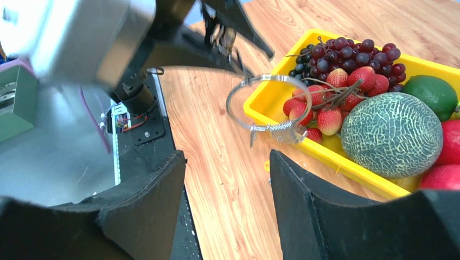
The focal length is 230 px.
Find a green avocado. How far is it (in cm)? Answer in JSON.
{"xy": [425, 86], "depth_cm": 36.4}
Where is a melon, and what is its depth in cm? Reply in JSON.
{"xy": [391, 129], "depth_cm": 28.3}
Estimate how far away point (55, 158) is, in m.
0.519
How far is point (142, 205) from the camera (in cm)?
7.9
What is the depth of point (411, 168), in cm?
28.6
